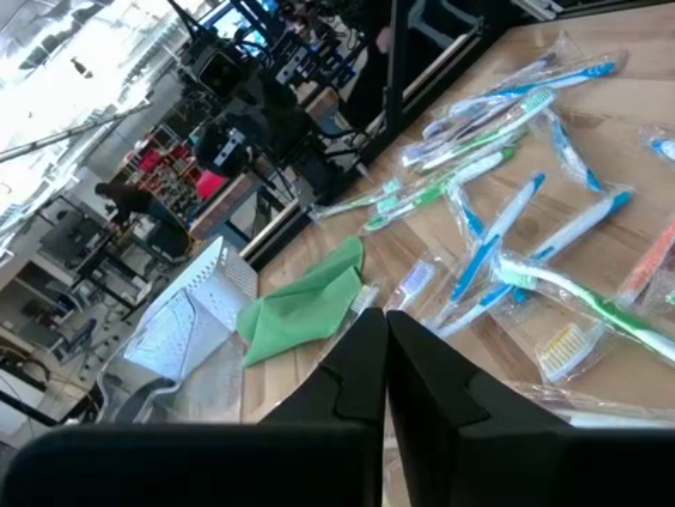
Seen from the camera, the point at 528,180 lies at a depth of 392 millimetres.
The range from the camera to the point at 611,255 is 274 millimetres.
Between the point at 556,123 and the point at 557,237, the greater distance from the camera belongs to the point at 556,123.
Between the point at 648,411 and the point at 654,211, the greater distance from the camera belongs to the point at 654,211.
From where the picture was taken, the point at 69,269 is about 4837 millimetres away.
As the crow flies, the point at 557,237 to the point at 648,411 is 135 millimetres.
